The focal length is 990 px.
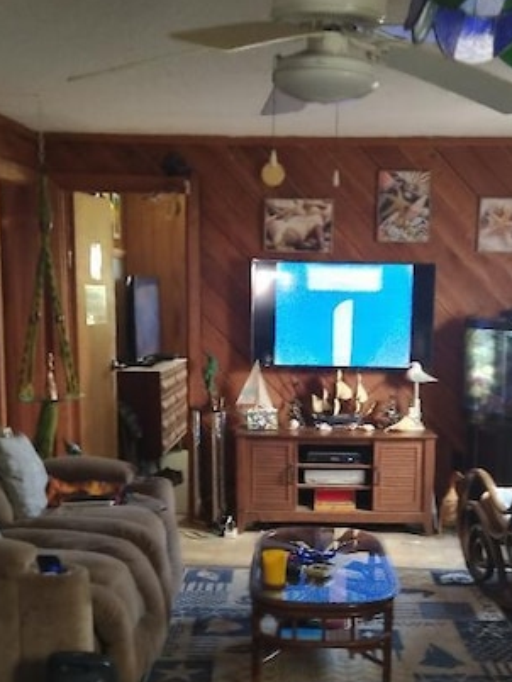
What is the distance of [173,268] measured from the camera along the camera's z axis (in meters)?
8.15

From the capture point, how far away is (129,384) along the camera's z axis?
21.1ft

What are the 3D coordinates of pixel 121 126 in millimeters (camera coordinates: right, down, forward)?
(-789, -1249, 6160)

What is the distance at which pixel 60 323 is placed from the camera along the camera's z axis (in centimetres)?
534

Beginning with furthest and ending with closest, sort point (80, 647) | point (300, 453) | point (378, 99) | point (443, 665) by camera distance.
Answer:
point (300, 453)
point (378, 99)
point (443, 665)
point (80, 647)

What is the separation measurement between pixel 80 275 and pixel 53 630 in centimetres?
367

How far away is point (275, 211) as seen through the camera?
639 centimetres

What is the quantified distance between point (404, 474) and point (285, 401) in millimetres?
969

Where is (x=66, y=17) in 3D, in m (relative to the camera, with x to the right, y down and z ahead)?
(-0.65, -1.10, 3.66)

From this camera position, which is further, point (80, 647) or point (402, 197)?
point (402, 197)

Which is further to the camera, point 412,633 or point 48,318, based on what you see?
point 48,318

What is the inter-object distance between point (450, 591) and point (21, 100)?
10.8 feet

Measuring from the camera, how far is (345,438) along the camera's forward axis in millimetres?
5894

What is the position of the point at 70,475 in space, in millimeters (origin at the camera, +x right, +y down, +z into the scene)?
(-922, 676, 4966)

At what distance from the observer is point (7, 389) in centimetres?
581

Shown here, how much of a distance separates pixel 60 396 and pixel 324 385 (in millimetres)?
1655

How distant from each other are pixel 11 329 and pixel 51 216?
83cm

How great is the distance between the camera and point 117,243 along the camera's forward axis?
7.96 m

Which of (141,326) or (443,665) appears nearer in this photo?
(443,665)

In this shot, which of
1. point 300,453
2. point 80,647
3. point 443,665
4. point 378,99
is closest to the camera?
point 80,647

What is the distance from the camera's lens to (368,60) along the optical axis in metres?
2.73

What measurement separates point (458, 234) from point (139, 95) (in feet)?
7.42

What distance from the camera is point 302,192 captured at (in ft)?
21.0
